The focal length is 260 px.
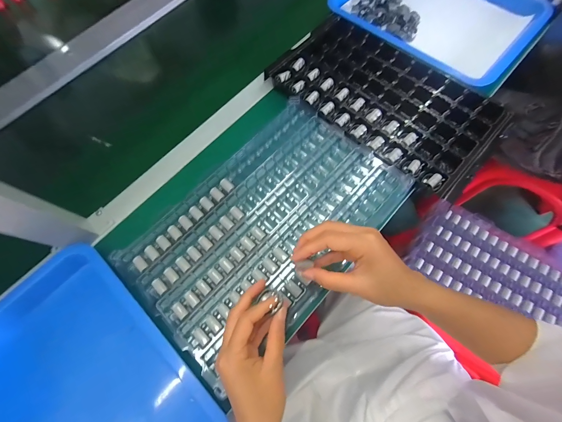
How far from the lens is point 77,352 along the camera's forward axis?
0.423 metres

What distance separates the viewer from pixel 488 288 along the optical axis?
1.703 ft

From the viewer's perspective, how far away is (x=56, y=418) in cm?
37.1

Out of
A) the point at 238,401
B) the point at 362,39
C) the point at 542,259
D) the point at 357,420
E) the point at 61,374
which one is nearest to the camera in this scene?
the point at 238,401

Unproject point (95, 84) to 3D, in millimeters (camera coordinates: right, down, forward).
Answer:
(-770, -522, 1095)

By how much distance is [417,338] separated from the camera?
0.449 metres

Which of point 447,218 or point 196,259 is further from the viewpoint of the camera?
point 447,218

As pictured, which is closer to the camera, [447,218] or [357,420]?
[357,420]

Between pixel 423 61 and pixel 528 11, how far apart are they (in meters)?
0.259

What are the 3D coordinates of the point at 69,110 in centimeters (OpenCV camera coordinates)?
(-83.6, -39.6, 104.4)

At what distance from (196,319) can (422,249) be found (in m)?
0.460

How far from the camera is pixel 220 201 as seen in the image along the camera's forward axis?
0.381m

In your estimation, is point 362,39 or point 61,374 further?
point 362,39

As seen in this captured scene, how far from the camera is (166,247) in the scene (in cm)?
36.3

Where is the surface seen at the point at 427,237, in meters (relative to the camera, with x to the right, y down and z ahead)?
(0.314, 0.058, 0.567)

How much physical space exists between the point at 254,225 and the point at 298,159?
124 mm

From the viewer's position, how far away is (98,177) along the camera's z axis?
3.825 feet

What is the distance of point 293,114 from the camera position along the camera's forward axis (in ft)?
1.420

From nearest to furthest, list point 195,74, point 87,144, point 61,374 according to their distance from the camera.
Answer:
point 61,374 < point 87,144 < point 195,74

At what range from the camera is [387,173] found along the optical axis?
387mm

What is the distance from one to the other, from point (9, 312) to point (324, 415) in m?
0.471

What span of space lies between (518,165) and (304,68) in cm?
60.3
